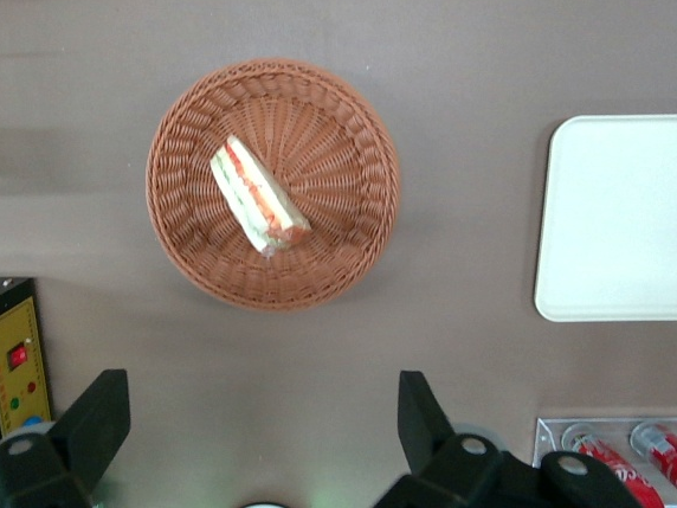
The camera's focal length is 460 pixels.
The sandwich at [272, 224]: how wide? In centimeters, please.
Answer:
5.7
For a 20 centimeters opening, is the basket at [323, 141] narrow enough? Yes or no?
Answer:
no
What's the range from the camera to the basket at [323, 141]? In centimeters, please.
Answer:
56.0
